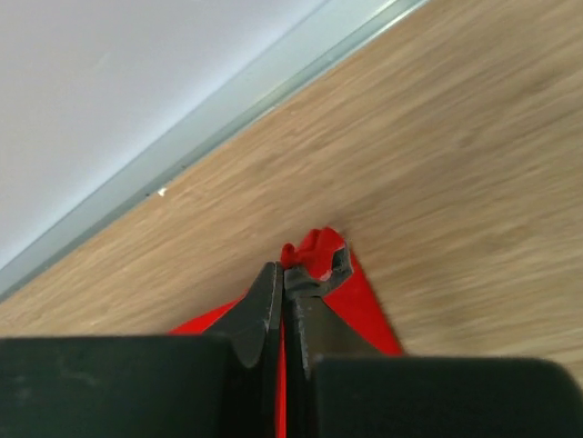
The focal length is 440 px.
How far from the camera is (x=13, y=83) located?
0.196 m

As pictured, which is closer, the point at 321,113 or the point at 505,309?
the point at 505,309

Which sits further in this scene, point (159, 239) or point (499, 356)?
point (159, 239)

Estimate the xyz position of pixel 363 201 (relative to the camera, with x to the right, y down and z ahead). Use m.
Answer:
(0.032, -0.008, 0.191)

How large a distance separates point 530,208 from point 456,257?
0.104ft

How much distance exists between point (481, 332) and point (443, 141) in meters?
0.075

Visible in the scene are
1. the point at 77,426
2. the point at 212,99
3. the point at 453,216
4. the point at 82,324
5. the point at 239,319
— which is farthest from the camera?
the point at 82,324

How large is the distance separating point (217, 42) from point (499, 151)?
0.470 ft

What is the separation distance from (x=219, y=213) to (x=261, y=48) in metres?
0.090

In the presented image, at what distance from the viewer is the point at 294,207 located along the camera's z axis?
0.211m

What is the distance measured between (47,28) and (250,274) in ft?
0.464

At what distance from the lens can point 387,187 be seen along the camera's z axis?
0.605 ft

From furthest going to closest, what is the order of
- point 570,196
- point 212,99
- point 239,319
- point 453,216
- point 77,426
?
point 212,99 > point 453,216 > point 570,196 > point 239,319 > point 77,426

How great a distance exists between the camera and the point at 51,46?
182 millimetres

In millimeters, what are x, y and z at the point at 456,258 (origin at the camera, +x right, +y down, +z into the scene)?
(65, 15, 170)

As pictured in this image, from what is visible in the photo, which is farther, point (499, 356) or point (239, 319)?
point (499, 356)

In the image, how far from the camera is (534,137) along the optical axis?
0.153m

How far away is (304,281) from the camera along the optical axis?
12.1 centimetres

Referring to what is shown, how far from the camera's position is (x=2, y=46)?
0.174 m

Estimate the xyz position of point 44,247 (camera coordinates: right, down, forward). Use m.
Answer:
(-0.208, 0.024, 0.365)

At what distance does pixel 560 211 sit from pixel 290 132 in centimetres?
11.8

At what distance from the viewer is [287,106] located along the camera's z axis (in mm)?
211

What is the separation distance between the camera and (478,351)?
0.167m
